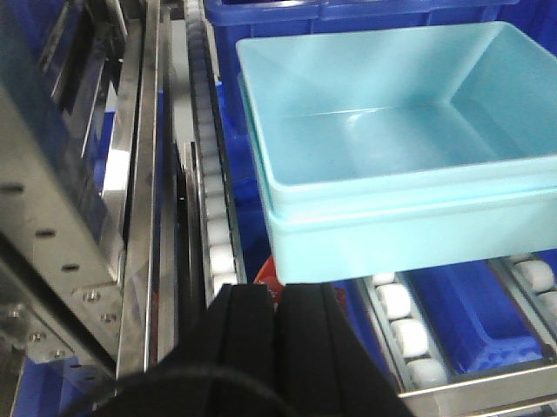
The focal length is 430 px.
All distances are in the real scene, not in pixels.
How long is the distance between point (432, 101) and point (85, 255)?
0.42 meters

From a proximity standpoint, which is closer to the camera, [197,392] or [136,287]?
[197,392]

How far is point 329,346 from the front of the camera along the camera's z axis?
85 mm

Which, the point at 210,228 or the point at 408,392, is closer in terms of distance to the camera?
the point at 408,392

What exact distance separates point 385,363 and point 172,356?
0.35m

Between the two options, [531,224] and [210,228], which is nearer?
[531,224]

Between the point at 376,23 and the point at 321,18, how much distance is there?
0.199 feet

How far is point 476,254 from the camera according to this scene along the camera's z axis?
1.207ft

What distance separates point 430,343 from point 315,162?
0.656 feet

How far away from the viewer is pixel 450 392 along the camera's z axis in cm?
31.3

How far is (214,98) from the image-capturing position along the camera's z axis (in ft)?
2.01

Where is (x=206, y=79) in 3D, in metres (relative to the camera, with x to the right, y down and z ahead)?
(-0.090, -0.160, 0.625)

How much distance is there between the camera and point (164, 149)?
49.9cm

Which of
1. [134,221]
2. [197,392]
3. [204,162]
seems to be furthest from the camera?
[204,162]

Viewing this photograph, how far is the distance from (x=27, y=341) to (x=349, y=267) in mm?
278

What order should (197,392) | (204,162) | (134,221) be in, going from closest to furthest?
(197,392) → (134,221) → (204,162)

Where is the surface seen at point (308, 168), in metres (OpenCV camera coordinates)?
(0.041, -0.021, 0.443)

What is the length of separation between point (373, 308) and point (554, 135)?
0.24 metres

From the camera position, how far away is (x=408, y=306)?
0.39 m

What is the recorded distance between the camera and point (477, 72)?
494mm

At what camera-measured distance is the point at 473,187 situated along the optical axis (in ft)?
1.02

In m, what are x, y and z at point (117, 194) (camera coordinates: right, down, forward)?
(-0.150, 0.005, 0.427)

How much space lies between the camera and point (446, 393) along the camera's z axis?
1.027 ft
